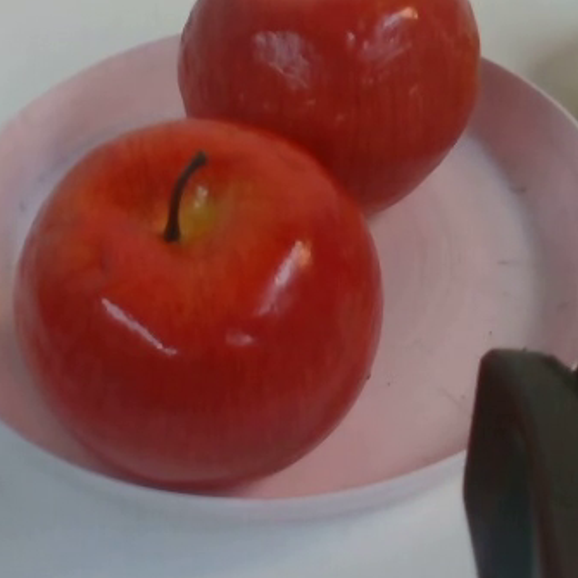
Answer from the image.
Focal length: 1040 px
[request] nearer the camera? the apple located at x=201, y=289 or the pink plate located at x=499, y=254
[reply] the apple
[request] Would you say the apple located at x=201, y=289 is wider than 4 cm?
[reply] yes
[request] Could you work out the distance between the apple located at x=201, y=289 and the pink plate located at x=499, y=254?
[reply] 12 cm
